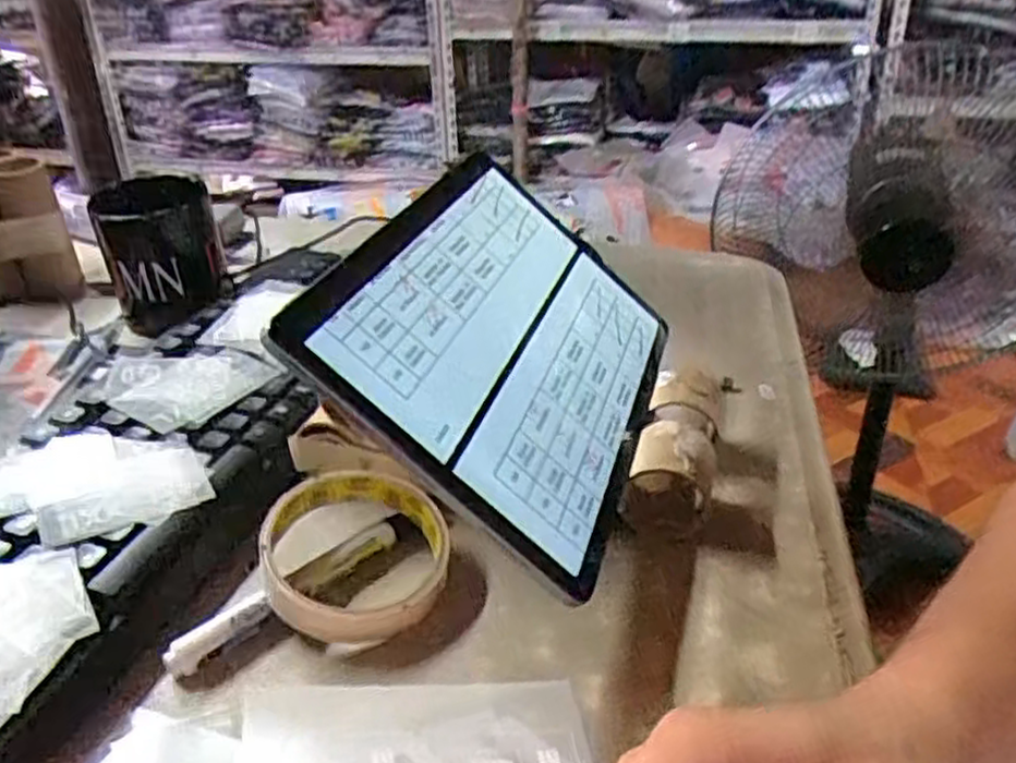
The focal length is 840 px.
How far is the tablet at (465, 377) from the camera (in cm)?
42.5
